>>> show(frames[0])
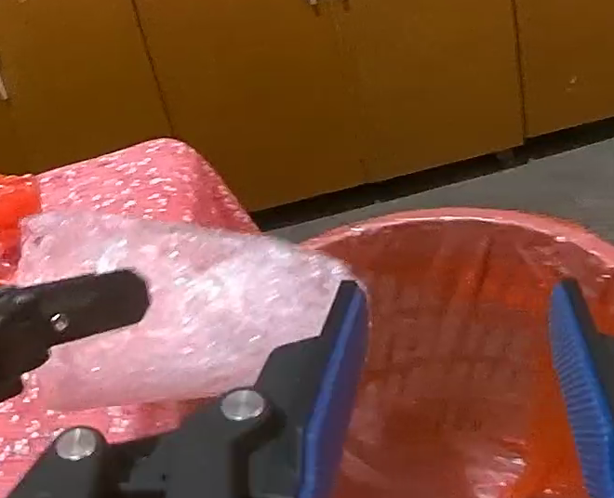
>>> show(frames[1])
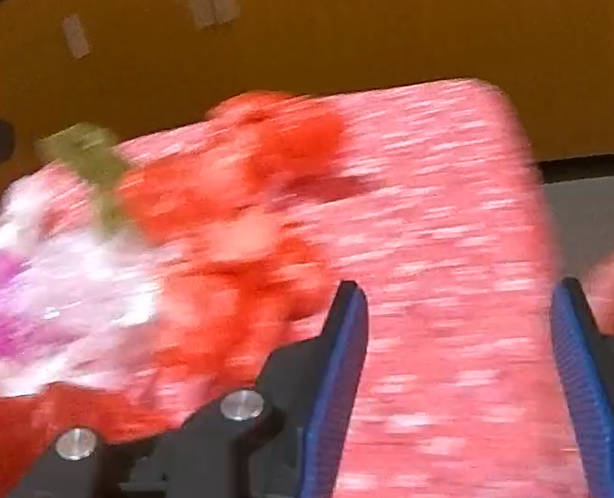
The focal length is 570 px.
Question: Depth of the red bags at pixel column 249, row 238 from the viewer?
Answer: 306 mm

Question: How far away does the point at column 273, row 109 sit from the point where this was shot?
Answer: 438 mm

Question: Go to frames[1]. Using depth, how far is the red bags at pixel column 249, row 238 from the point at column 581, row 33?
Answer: 917 mm

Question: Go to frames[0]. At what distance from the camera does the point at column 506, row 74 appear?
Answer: 1130 mm

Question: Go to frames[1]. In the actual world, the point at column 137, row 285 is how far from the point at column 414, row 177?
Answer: 213 mm

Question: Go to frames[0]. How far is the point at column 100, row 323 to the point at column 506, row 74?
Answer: 1141 mm

